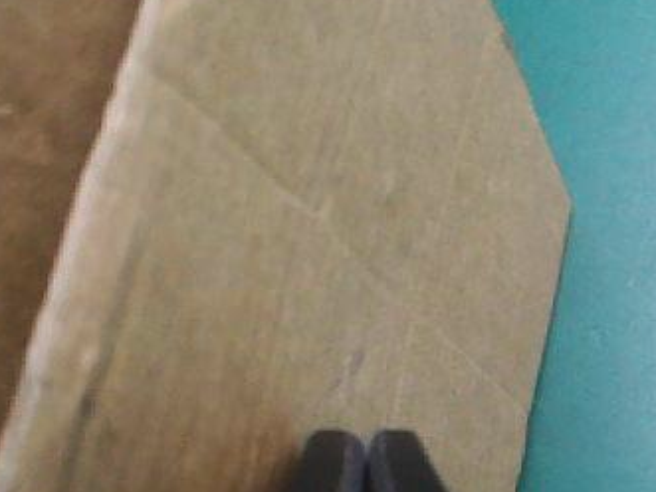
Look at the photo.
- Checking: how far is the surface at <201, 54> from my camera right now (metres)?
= 0.096
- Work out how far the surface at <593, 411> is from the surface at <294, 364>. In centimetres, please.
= 14.0
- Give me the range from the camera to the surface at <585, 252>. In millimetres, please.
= 249
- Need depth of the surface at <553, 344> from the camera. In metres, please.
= 0.246
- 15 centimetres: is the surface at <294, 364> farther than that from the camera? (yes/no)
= No
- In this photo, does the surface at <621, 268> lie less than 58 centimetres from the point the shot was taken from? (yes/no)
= Yes
